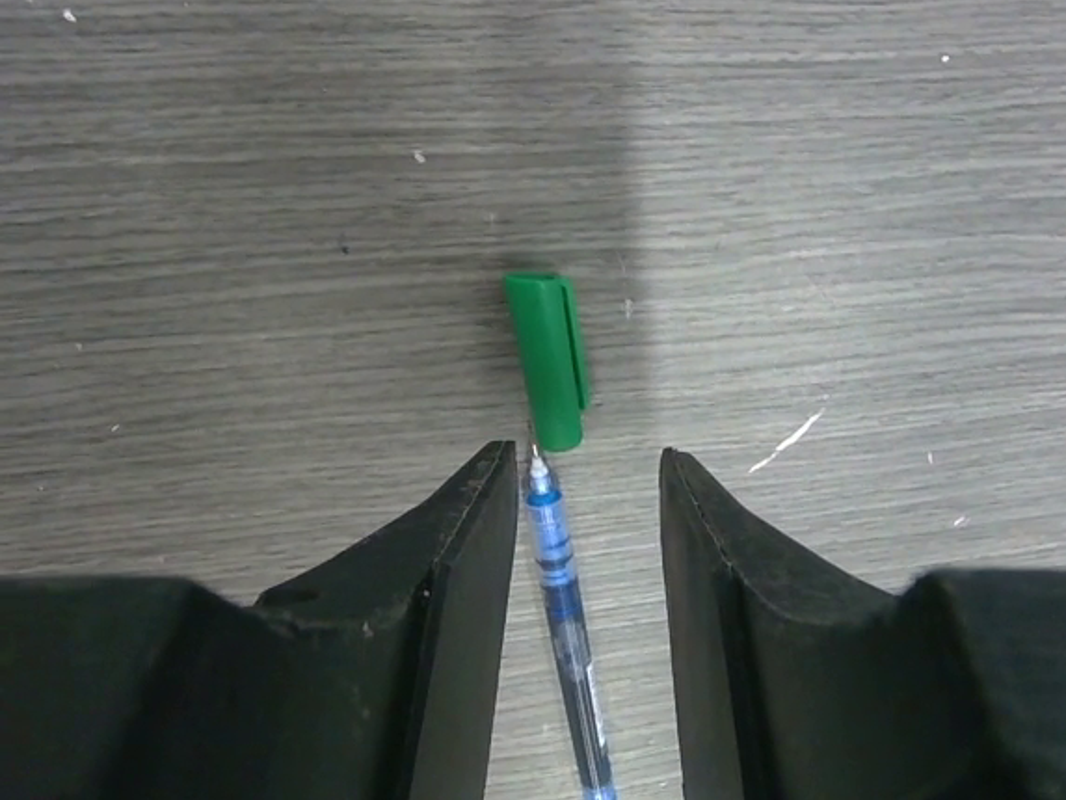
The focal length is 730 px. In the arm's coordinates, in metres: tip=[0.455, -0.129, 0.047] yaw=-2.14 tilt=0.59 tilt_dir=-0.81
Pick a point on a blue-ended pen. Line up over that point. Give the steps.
Blue-ended pen: at (547, 510)
Where the gripper would land: (573, 427)
Error right in the image ≈ -0.006 m
Error up in the image ≈ -0.022 m
Image right, in the arm's axes = (cos(yaw), sin(yaw)) = (cos(-2.14), sin(-2.14)) = (-0.539, -0.842)
Image up, in the arm's axes = (-sin(yaw), cos(yaw)) = (0.842, -0.539)
Move = error right × image right + error up × image up = -0.006 × (-0.539, -0.842) + (-0.022) × (0.842, -0.539) = (-0.015, 0.017) m
Goal = tip + move = (0.455, -0.129) + (-0.015, 0.017) = (0.440, -0.112) m
Length of the move = √((-0.015)² + 0.017²) = 0.023 m
Lined up to begin with (within 0.02 m)? 0.023 ≥ 0.02, so no
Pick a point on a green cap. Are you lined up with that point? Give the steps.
Green cap: at (544, 306)
Where the gripper would land: (573, 427)
Error right in the image ≈ -0.008 m
Error up in the image ≈ 0.028 m
Image right, in the arm's axes = (cos(yaw), sin(yaw)) = (cos(-2.14), sin(-2.14)) = (-0.539, -0.842)
Image up, in the arm's axes = (-sin(yaw), cos(yaw)) = (0.842, -0.539)
Move = error right × image right + error up × image up = -0.008 × (-0.539, -0.842) + 0.028 × (0.842, -0.539) = (0.028, -0.008) m
Goal = tip + move = (0.455, -0.129) + (0.028, -0.008) = (0.483, -0.137) m
Length of the move = √(0.028² + (-0.008)²) = 0.029 m
Lined up (within 0.02 m)? 0.029 ≥ 0.02, so no
